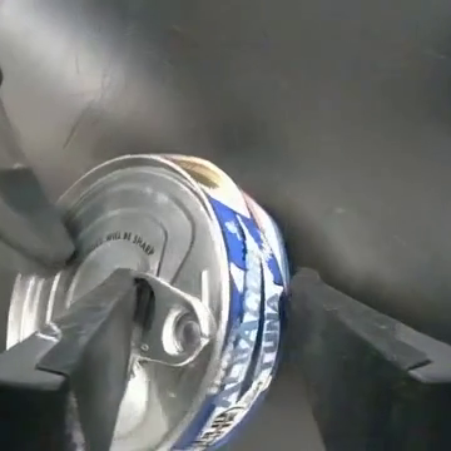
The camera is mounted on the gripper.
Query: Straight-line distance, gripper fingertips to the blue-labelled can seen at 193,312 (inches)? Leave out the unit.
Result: 0.4
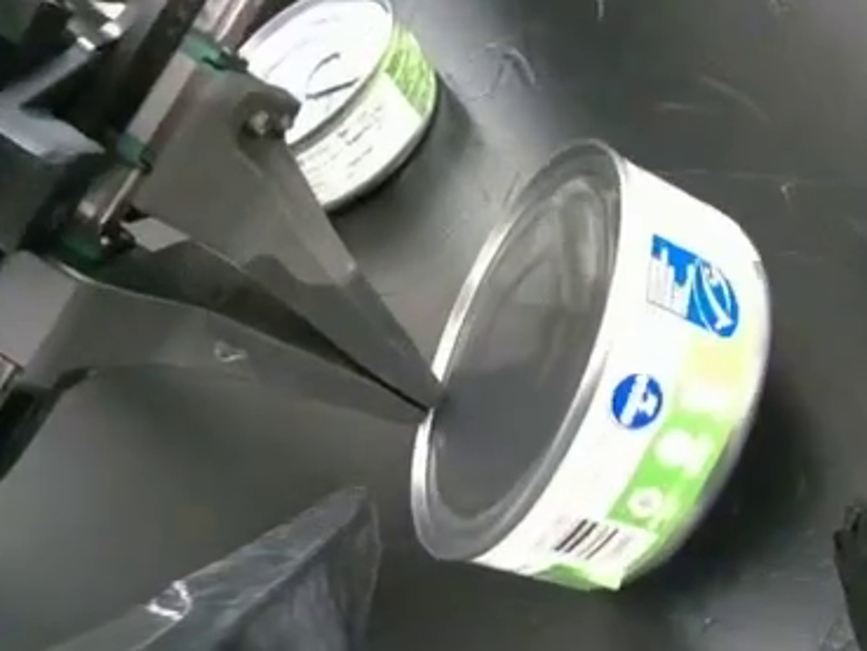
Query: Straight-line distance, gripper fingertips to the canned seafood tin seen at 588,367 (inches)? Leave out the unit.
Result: 1.1
